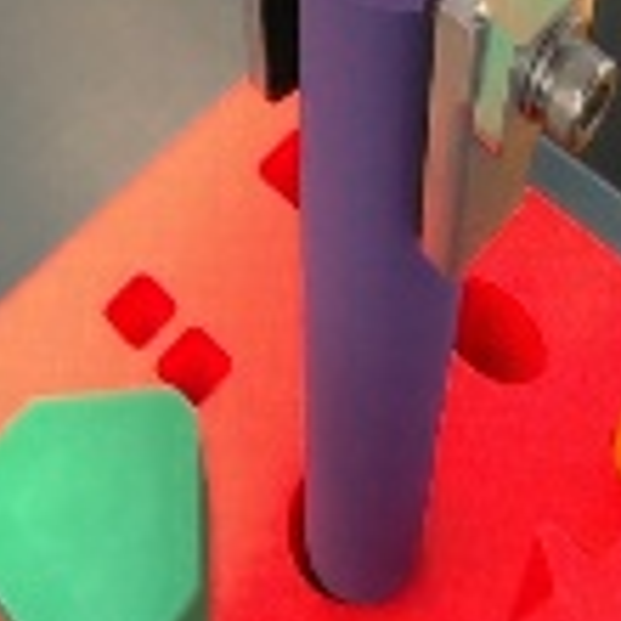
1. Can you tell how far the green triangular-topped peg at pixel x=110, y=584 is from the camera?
134 millimeters.
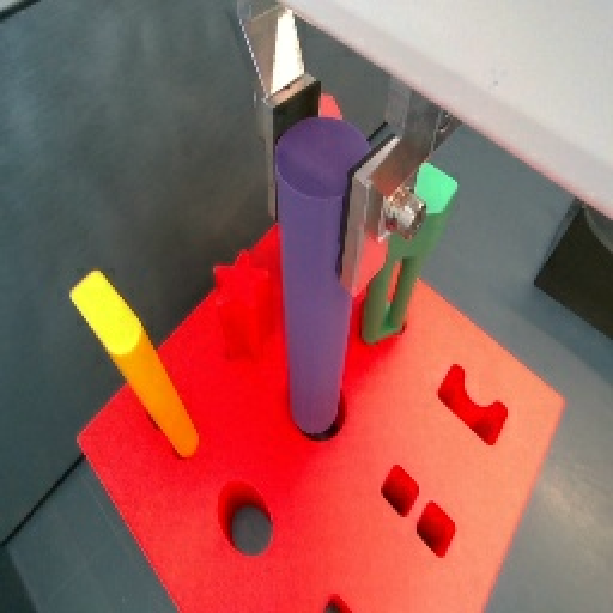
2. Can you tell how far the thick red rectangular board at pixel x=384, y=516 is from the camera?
220 millimeters.
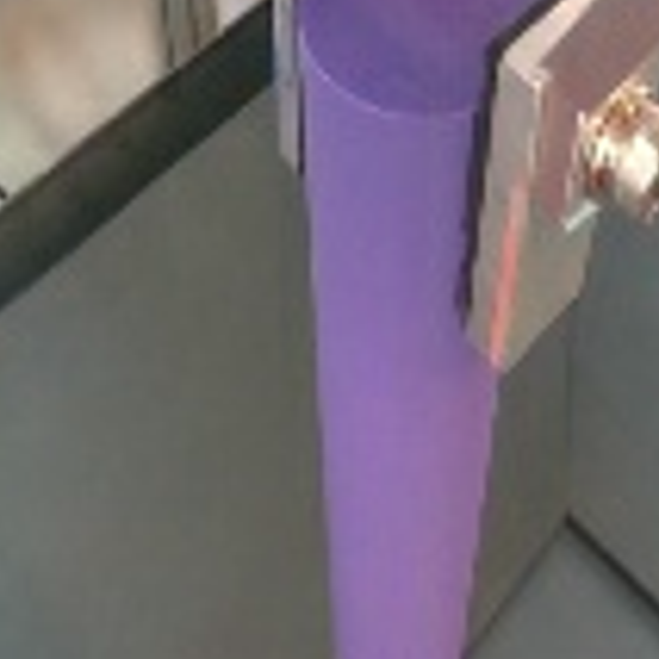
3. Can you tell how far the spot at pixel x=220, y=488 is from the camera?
380 millimeters.
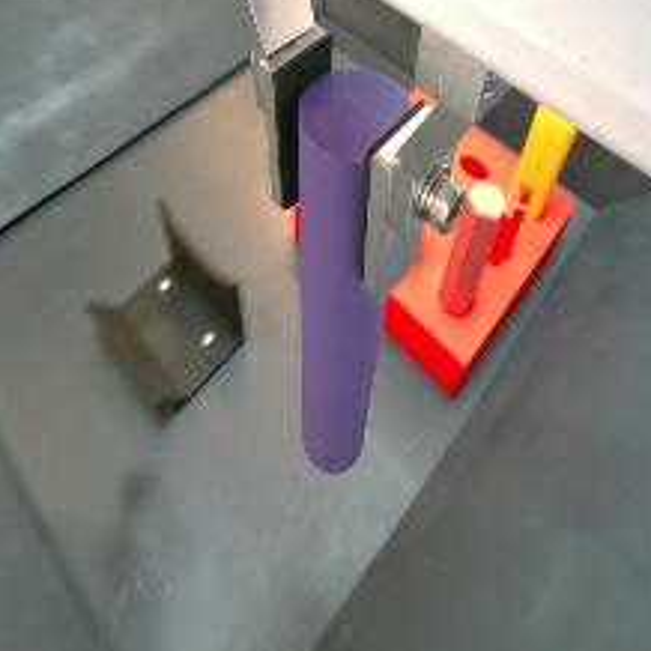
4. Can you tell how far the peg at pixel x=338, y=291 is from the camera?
149 millimeters.
